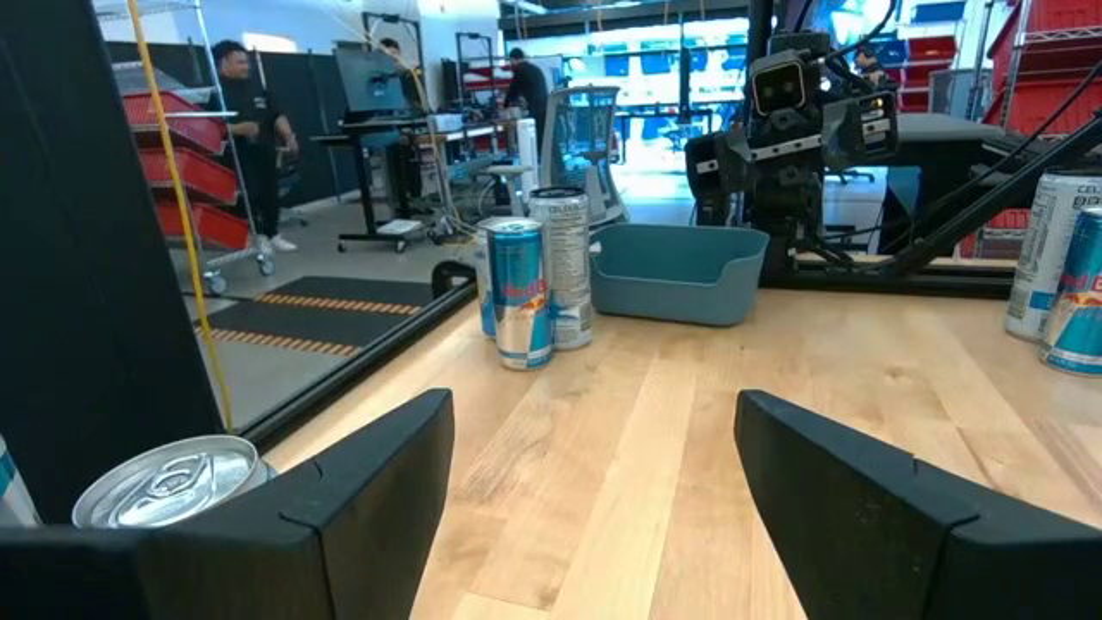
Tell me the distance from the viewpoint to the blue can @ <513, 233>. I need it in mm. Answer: 525
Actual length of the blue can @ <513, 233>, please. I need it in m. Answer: 0.154
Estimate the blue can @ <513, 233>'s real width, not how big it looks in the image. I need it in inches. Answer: 2.1
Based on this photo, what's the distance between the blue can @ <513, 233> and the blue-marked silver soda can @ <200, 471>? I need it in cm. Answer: 36.2
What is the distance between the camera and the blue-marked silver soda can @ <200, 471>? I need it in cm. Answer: 20.1
